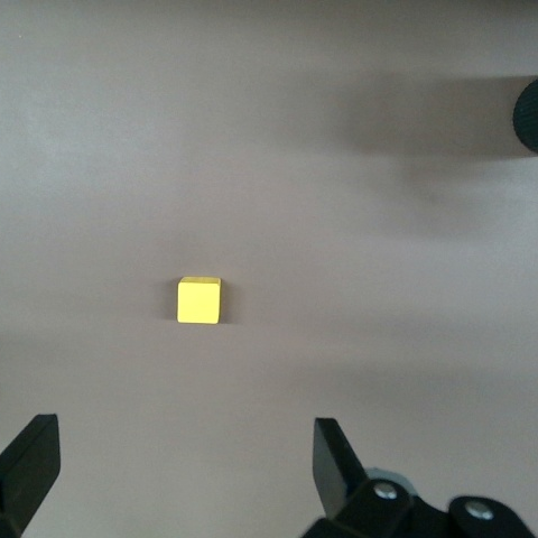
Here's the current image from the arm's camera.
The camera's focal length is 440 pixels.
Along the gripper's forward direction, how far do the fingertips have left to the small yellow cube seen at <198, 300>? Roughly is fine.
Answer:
36 centimeters
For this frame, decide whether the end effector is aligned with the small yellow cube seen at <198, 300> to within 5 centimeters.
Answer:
yes
